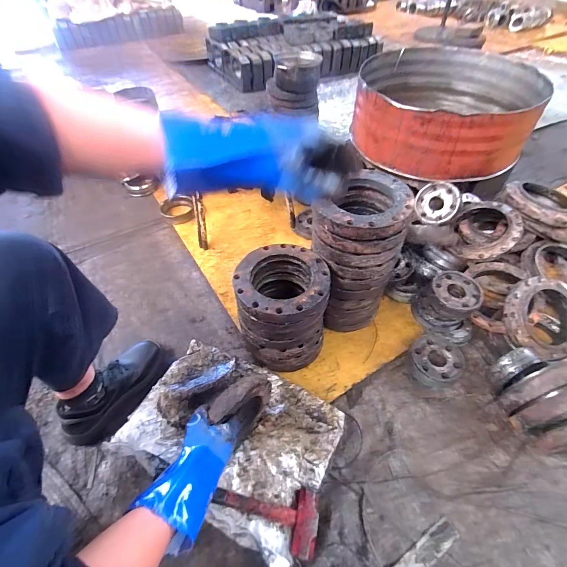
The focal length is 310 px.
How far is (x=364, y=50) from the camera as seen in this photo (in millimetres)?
2039

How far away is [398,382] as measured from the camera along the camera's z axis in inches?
30.34

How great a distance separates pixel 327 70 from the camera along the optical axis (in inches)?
80.97

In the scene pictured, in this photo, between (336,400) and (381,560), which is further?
(336,400)

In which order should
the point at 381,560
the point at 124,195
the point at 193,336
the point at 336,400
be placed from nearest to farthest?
1. the point at 381,560
2. the point at 336,400
3. the point at 193,336
4. the point at 124,195

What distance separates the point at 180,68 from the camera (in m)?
2.307

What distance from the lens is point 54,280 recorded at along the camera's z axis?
446 mm

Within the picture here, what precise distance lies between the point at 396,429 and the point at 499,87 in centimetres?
114.7

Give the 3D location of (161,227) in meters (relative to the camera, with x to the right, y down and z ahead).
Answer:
(-0.453, -0.207, 1.151)

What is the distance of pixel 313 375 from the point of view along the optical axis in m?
0.780

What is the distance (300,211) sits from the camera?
1.178 metres

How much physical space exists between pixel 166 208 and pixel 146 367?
670mm

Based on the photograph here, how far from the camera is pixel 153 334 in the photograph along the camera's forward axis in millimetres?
872

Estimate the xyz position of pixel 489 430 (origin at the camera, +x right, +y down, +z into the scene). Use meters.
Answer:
(0.460, 0.328, 0.705)

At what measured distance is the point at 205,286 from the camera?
980 millimetres

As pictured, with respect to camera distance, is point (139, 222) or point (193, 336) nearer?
point (193, 336)

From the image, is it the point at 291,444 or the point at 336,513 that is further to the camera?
the point at 291,444

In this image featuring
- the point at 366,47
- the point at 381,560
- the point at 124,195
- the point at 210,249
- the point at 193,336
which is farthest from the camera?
the point at 366,47

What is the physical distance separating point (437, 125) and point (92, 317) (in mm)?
918

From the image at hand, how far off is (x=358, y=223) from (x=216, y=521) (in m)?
0.616

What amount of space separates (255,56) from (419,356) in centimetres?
186.6

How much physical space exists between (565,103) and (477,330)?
5.240 ft

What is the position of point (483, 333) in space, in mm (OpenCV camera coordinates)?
(539, 135, 846)
